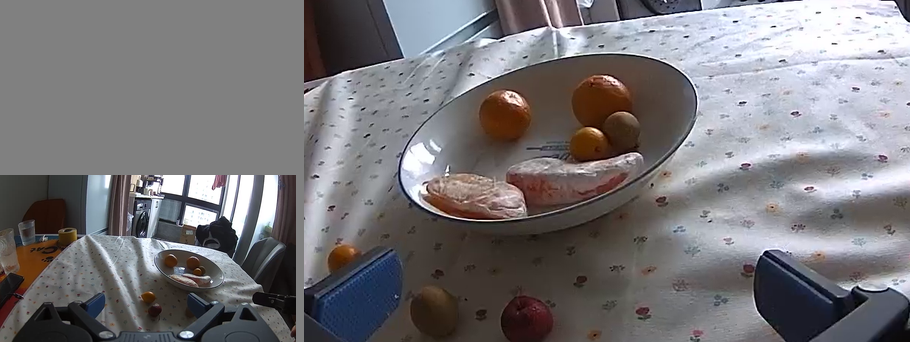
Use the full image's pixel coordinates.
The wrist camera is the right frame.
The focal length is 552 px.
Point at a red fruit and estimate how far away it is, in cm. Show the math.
Position in the image: (527, 320)
Edges: (507, 303), (545, 340)
Size in pixels = √((545 - 507)² + (340 - 303)²) = 53 px
True size ≈ 2.6 cm
Depth = focal length × true size / size in pixels = 552 × 2.6 / 53 = 27.1 cm
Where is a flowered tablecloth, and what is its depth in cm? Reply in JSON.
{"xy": [817, 150], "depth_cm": 32.9}
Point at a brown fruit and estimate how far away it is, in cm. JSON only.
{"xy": [435, 310], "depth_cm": 26.7}
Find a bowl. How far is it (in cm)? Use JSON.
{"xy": [673, 105], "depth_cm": 37.3}
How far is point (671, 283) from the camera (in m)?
0.271
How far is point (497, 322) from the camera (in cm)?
27.7
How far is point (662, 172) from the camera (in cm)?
35.6
